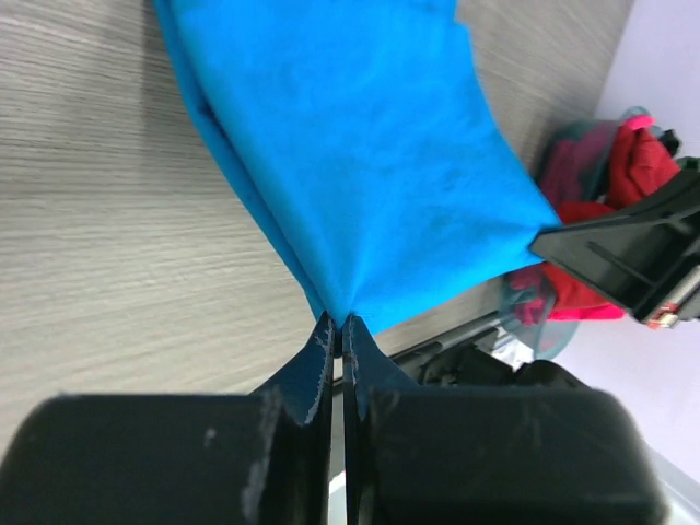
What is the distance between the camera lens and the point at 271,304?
0.290m

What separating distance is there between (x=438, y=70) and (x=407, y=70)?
32mm

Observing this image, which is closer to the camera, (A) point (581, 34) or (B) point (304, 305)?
(B) point (304, 305)

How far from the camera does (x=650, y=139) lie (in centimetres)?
46.9

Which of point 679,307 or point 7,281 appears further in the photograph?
point 679,307

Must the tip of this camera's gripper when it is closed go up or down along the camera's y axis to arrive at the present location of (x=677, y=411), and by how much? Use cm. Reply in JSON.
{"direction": "down", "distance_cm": 20.7}

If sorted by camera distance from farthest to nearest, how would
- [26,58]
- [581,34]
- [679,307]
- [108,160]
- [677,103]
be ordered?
[677,103], [581,34], [679,307], [108,160], [26,58]

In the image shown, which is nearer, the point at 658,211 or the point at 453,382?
the point at 658,211

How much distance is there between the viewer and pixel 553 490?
0.029m

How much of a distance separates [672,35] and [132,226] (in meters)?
0.775

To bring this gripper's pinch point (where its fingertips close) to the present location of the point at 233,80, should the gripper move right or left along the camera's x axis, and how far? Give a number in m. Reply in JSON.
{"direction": "left", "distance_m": 0.050}

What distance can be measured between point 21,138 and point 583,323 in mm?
828

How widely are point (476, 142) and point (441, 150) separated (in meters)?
0.033

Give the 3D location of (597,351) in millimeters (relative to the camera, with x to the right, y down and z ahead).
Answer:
(433, 152, 746)

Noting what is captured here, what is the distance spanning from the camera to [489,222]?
0.858 feet

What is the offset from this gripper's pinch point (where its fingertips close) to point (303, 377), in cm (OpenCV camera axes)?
(-0.6, 0.4, -6.4)

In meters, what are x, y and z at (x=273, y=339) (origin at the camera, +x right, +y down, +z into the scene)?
(-0.054, 0.053, 0.303)

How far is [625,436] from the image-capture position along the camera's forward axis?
3.2 centimetres

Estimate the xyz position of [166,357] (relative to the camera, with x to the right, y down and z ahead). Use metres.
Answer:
(-0.105, 0.052, 0.243)

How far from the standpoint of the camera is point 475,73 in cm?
31.9

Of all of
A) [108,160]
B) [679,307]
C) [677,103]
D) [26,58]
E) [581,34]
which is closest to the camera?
[26,58]

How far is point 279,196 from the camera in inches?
7.18

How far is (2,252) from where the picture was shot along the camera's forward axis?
0.169 m

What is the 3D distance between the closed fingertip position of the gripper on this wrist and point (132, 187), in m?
0.121

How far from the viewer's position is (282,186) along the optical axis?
184 millimetres

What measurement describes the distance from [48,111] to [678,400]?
32.83 inches

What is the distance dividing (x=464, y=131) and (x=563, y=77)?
1.065 feet
